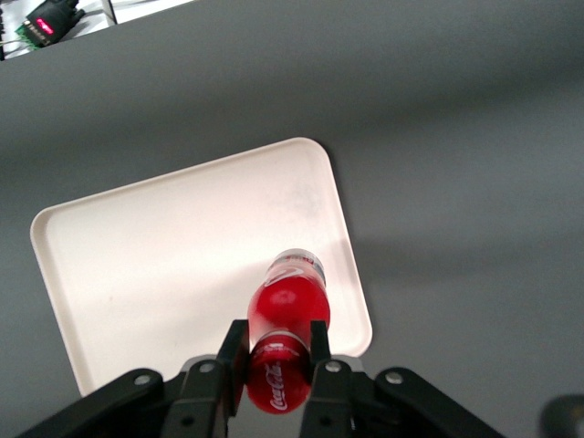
Estimate the camera's range to the point at (384, 325).
~41.5 cm
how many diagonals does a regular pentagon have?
a regular pentagon has five diagonals.
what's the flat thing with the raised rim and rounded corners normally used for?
holding or carrying things
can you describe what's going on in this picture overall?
a black two-fingered gripper reaches in from the bottom, with a red coca-cola bottle between its fingers. behind it, a pale cream tray sits at an angle on a plain grey surface. a bit of dark electronics with a glowing red light shows in the top left corner.
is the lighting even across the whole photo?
no, the tray is brightly lit while parts of the grey surface fall into soft shadow.
What's the as-the-crow-flies distance from the slim red coke bottle at (287, 315) to the point at (479, 203)?
~31.2 cm
